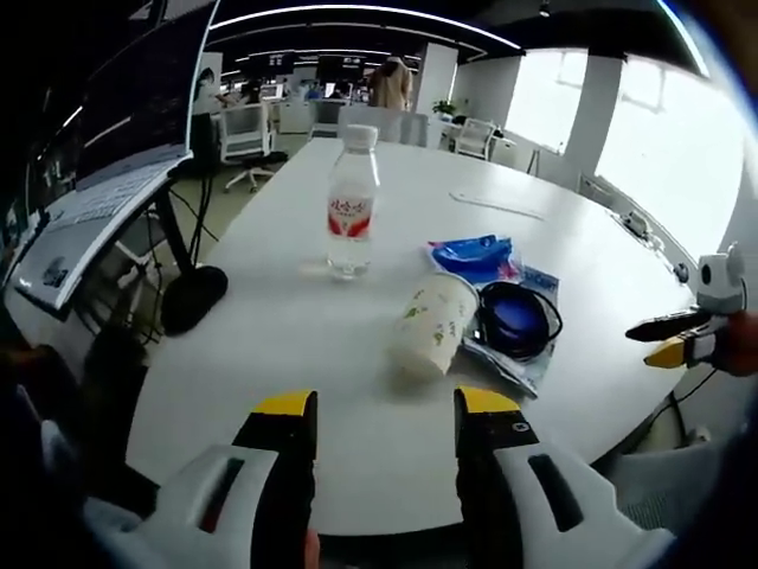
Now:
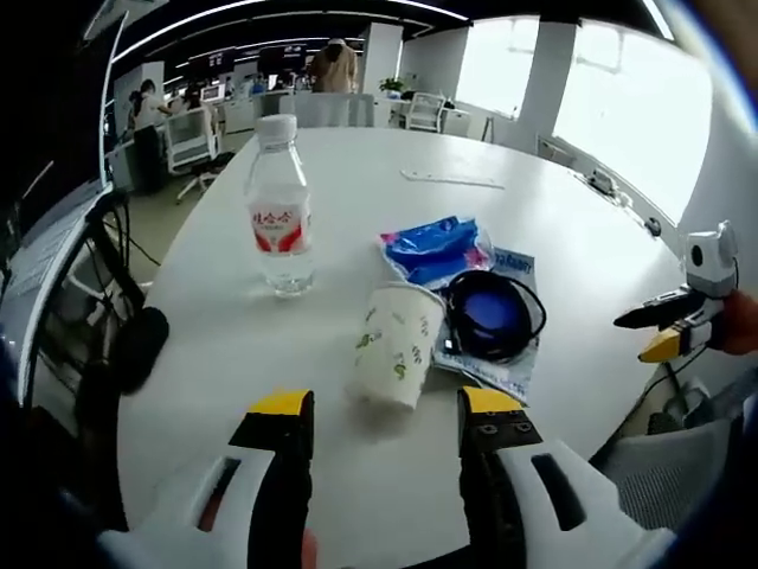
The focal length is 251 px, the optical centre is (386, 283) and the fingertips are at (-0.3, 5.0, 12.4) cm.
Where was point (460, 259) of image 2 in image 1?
[493, 271]
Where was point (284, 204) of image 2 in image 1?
[361, 196]
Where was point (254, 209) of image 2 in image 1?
[333, 196]
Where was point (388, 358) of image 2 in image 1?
[430, 326]
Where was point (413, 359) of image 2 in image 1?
[449, 332]
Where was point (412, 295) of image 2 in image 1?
[455, 283]
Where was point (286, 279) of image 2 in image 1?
[345, 263]
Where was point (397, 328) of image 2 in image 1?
[440, 305]
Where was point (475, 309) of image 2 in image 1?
[502, 311]
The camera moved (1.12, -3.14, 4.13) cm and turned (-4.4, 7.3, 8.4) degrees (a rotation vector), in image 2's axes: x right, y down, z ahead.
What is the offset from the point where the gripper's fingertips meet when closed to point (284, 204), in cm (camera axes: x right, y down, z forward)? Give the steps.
Same point in image 1: (361, 196)
Lens distortion: too large to triangulate
Depth ~ 17.0 cm
Right of the camera ~ -7.6 cm
Down from the camera ~ -5.9 cm
From the fingertips = (right, down, depth) - fingertips = (-7.6, -5.9, 17.0) - (-0.3, 5.0, 12.4) = (-7.3, -10.9, 4.6) cm
Between the fingers? no
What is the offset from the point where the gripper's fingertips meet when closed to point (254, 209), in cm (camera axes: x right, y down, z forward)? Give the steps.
Same point in image 1: (333, 196)
Lens distortion: too large to triangulate
Depth ~ 16.9 cm
Right of the camera ~ -10.3 cm
Down from the camera ~ -5.7 cm
From the fingertips = (right, down, depth) - fingertips = (-10.3, -5.7, 16.9) - (-0.3, 5.0, 12.4) = (-10.0, -10.7, 4.5) cm
Between the fingers? no
